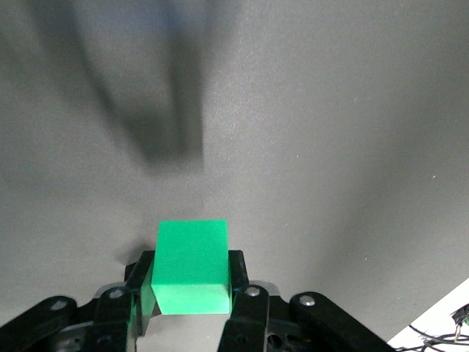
Q: How wide do my fingers need to spread to hold the green cube at [191, 266] (centimetres)? Round it. Number only.
A: 3
